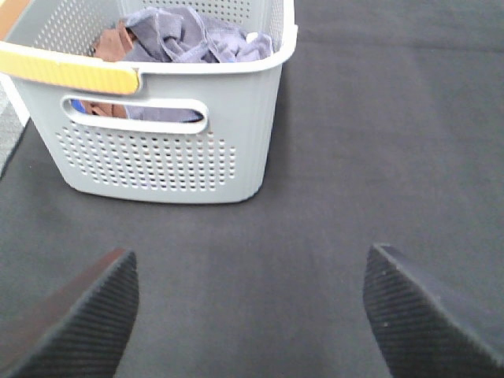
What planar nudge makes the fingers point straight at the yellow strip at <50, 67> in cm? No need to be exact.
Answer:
14 centimetres left, 4 centimetres up
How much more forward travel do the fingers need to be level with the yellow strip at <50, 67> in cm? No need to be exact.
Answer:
20 centimetres
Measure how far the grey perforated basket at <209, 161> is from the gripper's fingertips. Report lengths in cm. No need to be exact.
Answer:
26 centimetres
